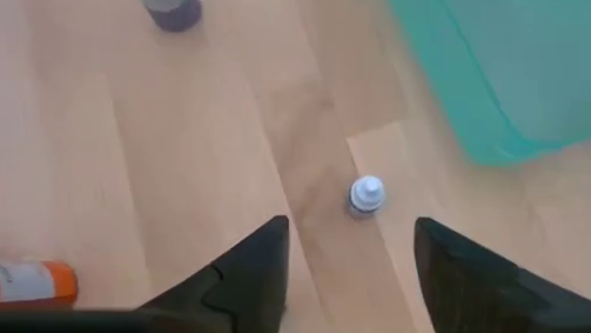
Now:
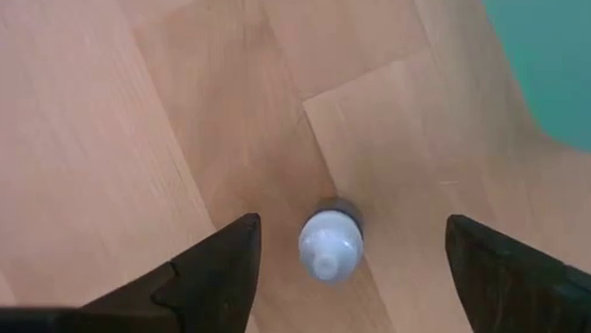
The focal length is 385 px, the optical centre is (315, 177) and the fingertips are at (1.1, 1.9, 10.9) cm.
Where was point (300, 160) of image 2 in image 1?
[342, 168]
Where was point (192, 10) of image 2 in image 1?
[289, 88]
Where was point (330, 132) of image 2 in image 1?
[360, 154]
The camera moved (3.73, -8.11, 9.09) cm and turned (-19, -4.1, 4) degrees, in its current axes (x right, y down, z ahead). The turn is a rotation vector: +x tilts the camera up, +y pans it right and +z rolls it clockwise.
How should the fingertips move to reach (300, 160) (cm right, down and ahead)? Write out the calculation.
In image 1: (342, 168)
Lens distortion: small
Corrected for the turn = (342, 168) rotated by (19, 4.1, -4) degrees = (367, 31)
Parallax in y = 31 - 160 = -129 px
Pixels from centre = 31 - 177 = -146 px
Depth = (focal length * move down - pixels from centre * move ahead) / parallax = (385 * (-8.11) - (-146) * 9.09) / (-129) = (-3122.35 - (-1327.14)) / (-129) = -1795.21 / (-129) = 13.9 cm
Right of the camera = (x - centre x) * depth / focal length = (300 - 315) * 13.9 / 385 = -0.5 cm
Down from the camera = (y - centre y) * depth / focal length = (160 - 177) * 13.9 / 385 = -0.6 cm
Offset = (right, down, depth) - fingertips = (-0.5, -0.6, 13.9) - (1.1, 1.9, 10.9) = (-1.6, -2.5, 3.0) cm
Between the fingers? no
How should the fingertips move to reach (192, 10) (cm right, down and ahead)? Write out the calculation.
In image 1: (289, 88)
Lens distortion: small
Corrected for the turn = (289, 88) rotated by (19, 4.1, -4) degrees = (303, -62)
Parallax in x = 303 - 192 = 111 px
Pixels from centre = 303 - 315 = -12 px
Depth = (focal length * move right - pixels from centre * move ahead) / parallax = (385 * 3.73 - (-12) * 9.09) / 111 = (1436.05 - (-109.08)) / 111 = 1545.13 / 111 = 13.9 cm
Right of the camera = (x - centre x) * depth / focal length = (192 - 315) * 13.9 / 385 = -4.4 cm
Down from the camera = (y - centre y) * depth / focal length = (10 - 177) * 13.9 / 385 = -6.0 cm
Offset = (right, down, depth) - fingertips = (-4.4, -6.0, 13.9) - (1.1, 1.9, 10.9) = (-5.5, -7.9, 3.0) cm
Between the fingers? no
